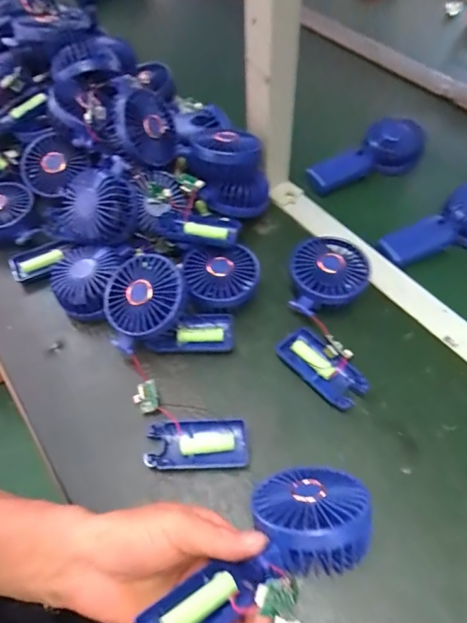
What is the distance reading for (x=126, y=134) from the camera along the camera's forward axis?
1.651ft

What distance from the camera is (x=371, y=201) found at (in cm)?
66.8

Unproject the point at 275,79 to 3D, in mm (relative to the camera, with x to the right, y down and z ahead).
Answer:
(48, -260, 480)

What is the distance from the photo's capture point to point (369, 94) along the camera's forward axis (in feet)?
1.93

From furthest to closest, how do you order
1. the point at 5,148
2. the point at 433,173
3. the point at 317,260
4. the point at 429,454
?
the point at 433,173, the point at 5,148, the point at 317,260, the point at 429,454

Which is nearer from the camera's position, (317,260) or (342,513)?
(342,513)

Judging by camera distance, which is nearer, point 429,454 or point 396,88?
point 429,454

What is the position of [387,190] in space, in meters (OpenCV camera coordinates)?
(0.241, -0.190, 0.669)

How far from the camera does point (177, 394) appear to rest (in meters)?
0.44

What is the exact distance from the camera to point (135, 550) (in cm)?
28.3

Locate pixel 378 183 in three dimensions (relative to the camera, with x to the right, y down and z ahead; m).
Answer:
(0.223, -0.197, 0.657)

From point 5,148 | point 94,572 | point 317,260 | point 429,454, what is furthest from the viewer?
point 5,148

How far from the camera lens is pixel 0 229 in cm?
53.5

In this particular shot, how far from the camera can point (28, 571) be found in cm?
29.4

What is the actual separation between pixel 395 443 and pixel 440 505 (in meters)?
0.06

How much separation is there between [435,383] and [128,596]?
1.115 ft

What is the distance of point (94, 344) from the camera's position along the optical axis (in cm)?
48.1

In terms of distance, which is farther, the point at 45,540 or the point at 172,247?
the point at 172,247

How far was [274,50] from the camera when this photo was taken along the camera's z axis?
45.1 cm

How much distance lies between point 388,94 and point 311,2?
1.968ft

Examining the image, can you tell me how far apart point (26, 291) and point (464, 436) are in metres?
0.51

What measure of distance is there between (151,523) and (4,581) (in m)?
0.12

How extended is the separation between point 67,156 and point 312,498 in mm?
505
